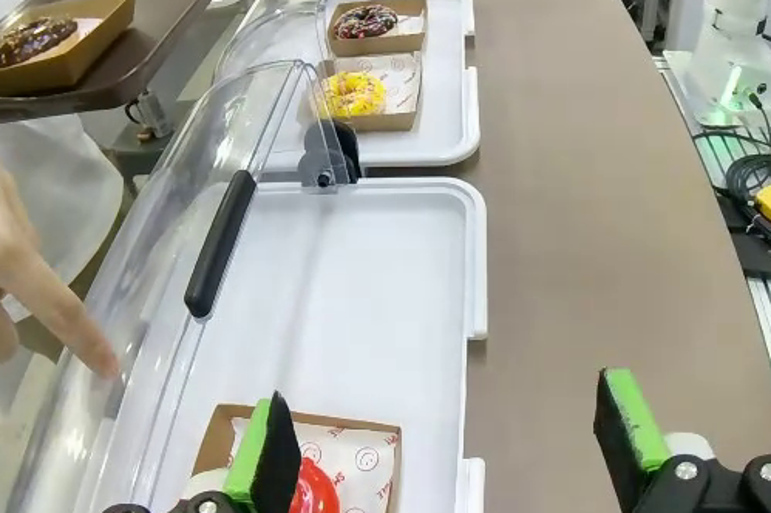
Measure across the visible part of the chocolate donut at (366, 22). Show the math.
True size: about 8.9 cm
Opposite edges: (335, 25), (396, 18)
Apparent size = sqrt((396 - 335)^2 + (25 - 18)^2) = 61 px
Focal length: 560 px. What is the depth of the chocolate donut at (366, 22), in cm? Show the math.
Depth = focal length * true size / apparent size = 560 * 8.9 / 61 = 81.7 cm
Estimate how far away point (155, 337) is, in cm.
25.3
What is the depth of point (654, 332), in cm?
43.1
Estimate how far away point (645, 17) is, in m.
2.17
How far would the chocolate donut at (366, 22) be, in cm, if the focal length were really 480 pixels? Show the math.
Depth = focal length * true size / apparent size = 480 * 8.9 / 61 = 70.0 cm
